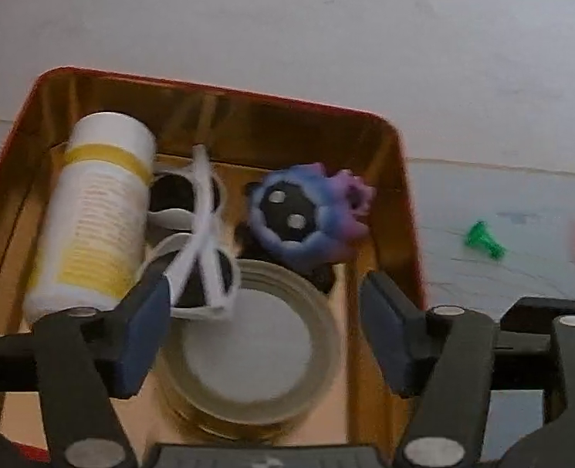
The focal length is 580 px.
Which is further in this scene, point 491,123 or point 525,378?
point 491,123

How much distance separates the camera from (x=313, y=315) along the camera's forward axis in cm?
24.9

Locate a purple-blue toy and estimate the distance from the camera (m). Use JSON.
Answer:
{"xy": [311, 215], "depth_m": 0.252}

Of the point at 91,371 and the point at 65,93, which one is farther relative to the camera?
the point at 65,93

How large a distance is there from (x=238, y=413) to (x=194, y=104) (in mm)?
150

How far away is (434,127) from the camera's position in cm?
38.6

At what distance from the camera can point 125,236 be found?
23.2 centimetres

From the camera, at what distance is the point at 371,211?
29.5 cm

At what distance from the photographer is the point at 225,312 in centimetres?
21.6

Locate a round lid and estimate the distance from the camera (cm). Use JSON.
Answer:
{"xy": [249, 357], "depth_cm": 23.3}

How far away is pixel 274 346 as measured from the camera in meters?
0.24

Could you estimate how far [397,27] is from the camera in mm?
453

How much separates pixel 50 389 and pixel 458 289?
26.6 cm

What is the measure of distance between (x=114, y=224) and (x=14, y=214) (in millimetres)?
60

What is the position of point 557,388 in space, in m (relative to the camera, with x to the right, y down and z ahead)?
(0.042, 0.026, 0.082)

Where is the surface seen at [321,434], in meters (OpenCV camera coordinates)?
(0.015, 0.089, 0.244)

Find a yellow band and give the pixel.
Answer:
(109, 157)

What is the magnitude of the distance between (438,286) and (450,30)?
0.26 m

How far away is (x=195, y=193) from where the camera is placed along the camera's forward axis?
0.26 meters

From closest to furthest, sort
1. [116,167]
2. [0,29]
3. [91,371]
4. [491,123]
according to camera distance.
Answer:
1. [91,371]
2. [116,167]
3. [0,29]
4. [491,123]
